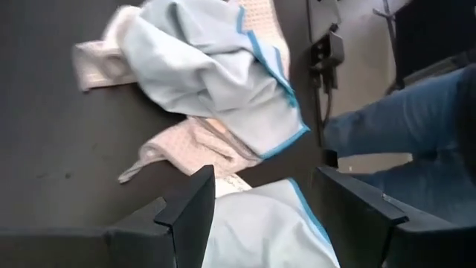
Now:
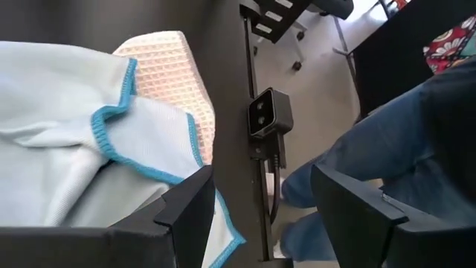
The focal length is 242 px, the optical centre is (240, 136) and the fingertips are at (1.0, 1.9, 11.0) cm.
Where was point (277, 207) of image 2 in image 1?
[327, 121]
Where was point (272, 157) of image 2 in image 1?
[327, 83]
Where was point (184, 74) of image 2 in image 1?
[267, 21]
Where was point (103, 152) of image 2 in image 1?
[254, 53]
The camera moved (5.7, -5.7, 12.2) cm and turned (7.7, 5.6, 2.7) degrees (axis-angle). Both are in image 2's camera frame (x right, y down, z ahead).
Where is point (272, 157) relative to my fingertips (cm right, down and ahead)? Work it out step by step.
Match in image 1: (327, 83)
Lens distortion: small
With the camera's turn undone = (327, 83) rotated by (-7.7, -5.6, -2.7) degrees = (298, 114)
Shift in y = 114 - 157 = -43 px
Pixels from centre = 114 - 136 = -22 px
Depth = (focal length * move down - pixels from centre * move ahead) / shift = (242 * (-5.7) - (-22) * 12.2) / (-43) = (-1379.4 - (-268.4)) / (-43) = -1111 / (-43) = 25.8 cm
Right of the camera = (x - centre x) * depth / focal length = (272 - 240) * 25.8 / 242 = 3.4 cm
Down from the camera = (y - centre y) * depth / focal length = (157 - 136) * 25.8 / 242 = 2.2 cm
Offset = (right, down, depth) - fingertips = (3.4, 2.2, 25.8) - (1.0, 1.9, 11.0) = (2.4, 0.3, 14.8) cm
Would the fingertips close on that exact spot? no
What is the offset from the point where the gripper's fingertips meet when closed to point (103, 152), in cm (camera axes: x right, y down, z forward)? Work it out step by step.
Match in image 1: (254, 53)
Lens distortion: small
With the camera's turn undone = (254, 53) rotated by (-7.7, -5.6, -2.7) degrees = (227, 88)
Shift in x = 227 - 103 = 124 px
Pixels from centre = 227 - 240 = -13 px
Depth = (focal length * move right - pixels from centre * move ahead) / shift = (242 * 5.7 - (-13) * 12.2) / 124 = (1379.4 - (-158.6)) / 124 = 1538 / 124 = 12.4 cm
Right of the camera = (x - centre x) * depth / focal length = (103 - 240) * 12.4 / 242 = -7.0 cm
Down from the camera = (y - centre y) * depth / focal length = (152 - 136) * 12.4 / 242 = 0.8 cm
Offset = (right, down, depth) - fingertips = (-7.0, 0.8, 12.4) - (1.0, 1.9, 11.0) = (-8.0, -1.1, 1.4) cm
Would the fingertips close on that exact spot? no
